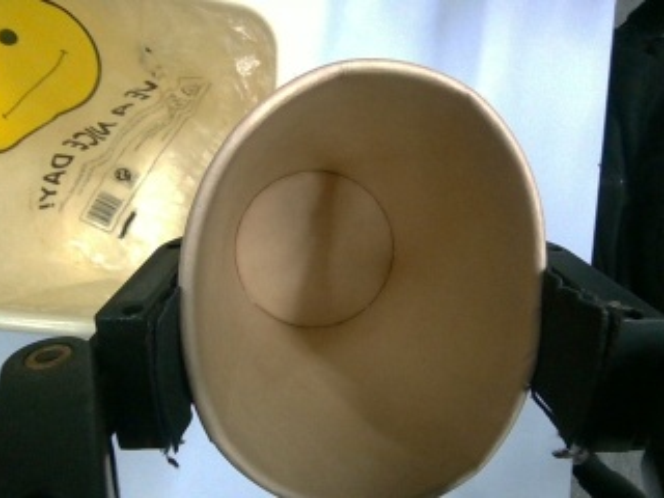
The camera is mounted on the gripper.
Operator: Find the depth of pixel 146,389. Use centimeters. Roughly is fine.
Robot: Around 6 cm.
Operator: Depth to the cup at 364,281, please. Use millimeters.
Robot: Around 148 mm.
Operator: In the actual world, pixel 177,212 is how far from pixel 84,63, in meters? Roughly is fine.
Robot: Around 0.12 m.
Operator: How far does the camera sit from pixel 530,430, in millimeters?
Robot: Around 376 mm.
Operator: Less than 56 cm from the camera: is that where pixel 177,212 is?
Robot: Yes.
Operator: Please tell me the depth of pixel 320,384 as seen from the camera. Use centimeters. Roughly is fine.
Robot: Around 10 cm.
